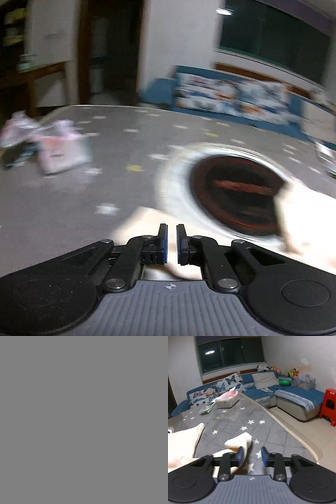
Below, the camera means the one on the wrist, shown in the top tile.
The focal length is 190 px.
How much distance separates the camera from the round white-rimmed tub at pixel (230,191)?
13.0 inches
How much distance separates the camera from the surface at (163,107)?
53.3 inches
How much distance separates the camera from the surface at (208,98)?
68.9 inches
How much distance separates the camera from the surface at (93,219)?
9.7 inches
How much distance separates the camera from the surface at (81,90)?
85.6 inches
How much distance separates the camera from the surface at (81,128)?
18.9 inches
